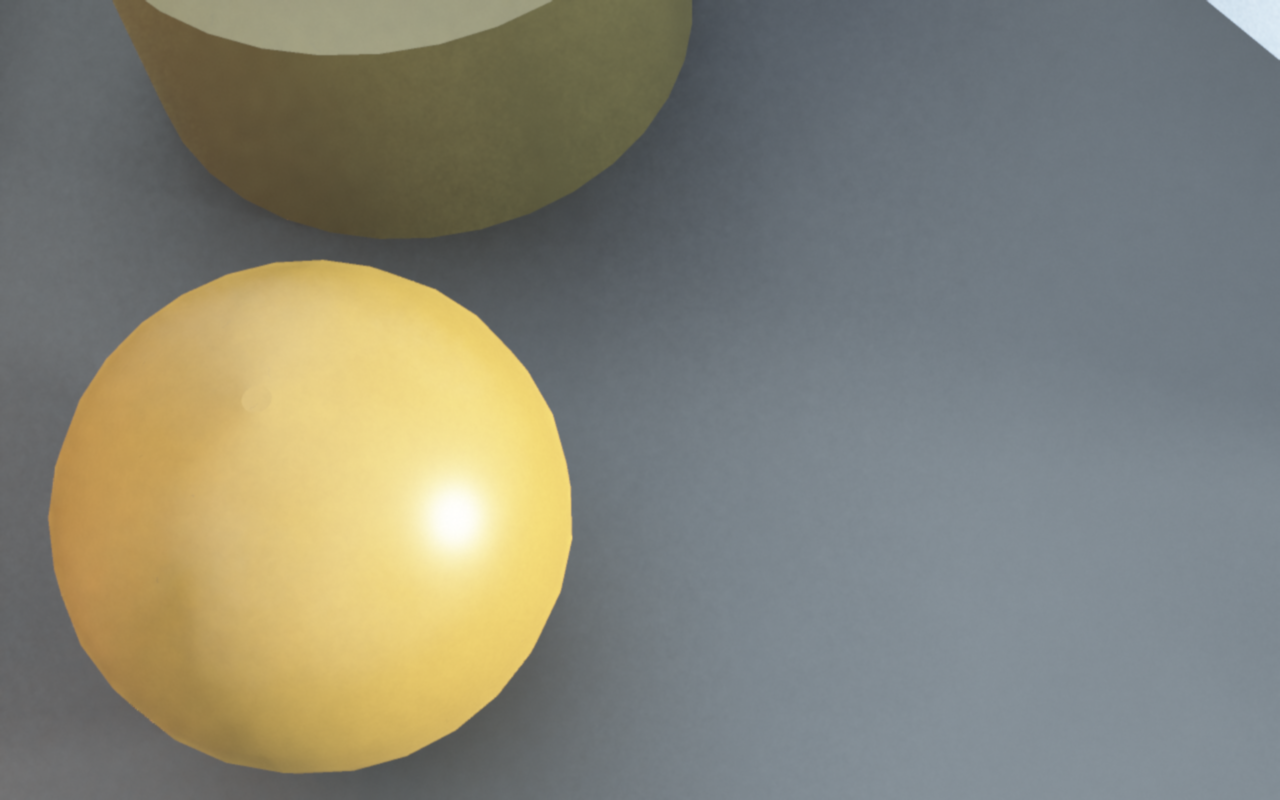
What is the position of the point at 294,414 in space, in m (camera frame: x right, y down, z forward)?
(-0.039, 0.002, 0.181)

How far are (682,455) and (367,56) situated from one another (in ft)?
0.252

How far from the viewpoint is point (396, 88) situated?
235mm

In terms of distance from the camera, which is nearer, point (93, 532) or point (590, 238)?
point (93, 532)

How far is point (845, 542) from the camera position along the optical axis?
24.3 cm

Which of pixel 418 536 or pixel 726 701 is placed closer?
pixel 418 536

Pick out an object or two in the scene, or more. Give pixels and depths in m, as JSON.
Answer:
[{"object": "ball", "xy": [310, 517], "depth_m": 0.179}]

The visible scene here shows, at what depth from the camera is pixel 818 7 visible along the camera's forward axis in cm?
29.1

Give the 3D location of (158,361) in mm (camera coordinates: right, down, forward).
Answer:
(-57, -5, 189)

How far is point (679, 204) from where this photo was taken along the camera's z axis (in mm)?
272

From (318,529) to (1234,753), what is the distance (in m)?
0.134

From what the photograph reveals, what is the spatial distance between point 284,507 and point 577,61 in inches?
3.87

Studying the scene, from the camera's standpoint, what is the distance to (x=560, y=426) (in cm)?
25.4

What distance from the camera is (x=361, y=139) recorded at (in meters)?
0.246

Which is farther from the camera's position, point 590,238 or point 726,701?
point 590,238

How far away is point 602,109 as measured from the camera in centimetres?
26.2

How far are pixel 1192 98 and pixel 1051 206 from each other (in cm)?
3.5

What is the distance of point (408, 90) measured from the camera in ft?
0.775
